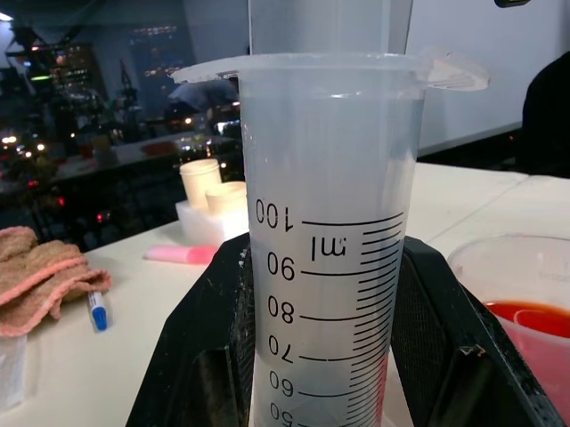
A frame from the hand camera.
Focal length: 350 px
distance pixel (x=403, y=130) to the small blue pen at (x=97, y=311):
0.401 m
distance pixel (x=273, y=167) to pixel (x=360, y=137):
0.017 m
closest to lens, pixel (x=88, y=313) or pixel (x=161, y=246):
pixel (x=88, y=313)
